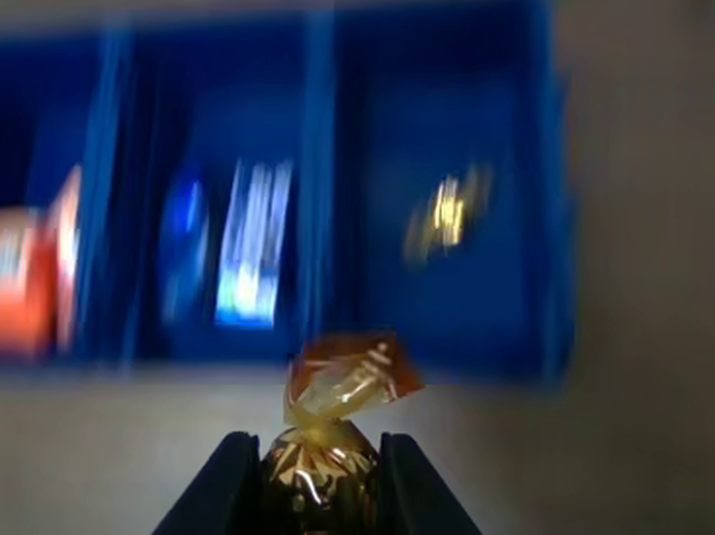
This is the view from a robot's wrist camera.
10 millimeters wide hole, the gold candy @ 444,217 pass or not no
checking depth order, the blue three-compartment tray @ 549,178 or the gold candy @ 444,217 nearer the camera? the blue three-compartment tray
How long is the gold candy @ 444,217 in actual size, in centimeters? 6.3 centimeters
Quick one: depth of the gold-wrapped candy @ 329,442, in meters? 0.090 meters
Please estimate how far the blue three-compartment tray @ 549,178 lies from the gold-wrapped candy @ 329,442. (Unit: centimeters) 18.5 centimeters
